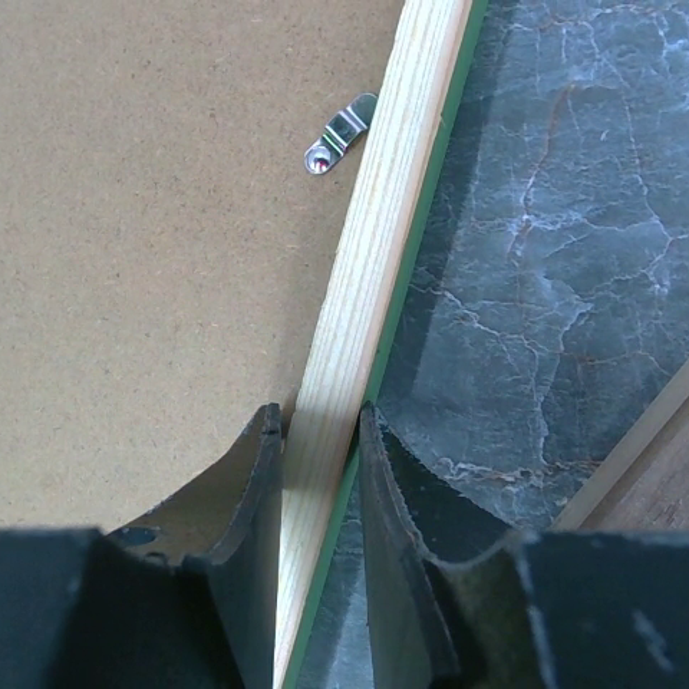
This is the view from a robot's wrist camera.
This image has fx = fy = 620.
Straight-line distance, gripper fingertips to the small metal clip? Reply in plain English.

About 71 millimeters from the small metal clip.

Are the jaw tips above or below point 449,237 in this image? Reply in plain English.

In the image, the jaw tips are below point 449,237.

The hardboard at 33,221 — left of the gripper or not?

Yep.

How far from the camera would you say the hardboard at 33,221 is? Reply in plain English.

Around 175 millimeters.

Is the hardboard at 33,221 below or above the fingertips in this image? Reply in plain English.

The hardboard at 33,221 appears above the fingertips in the image.

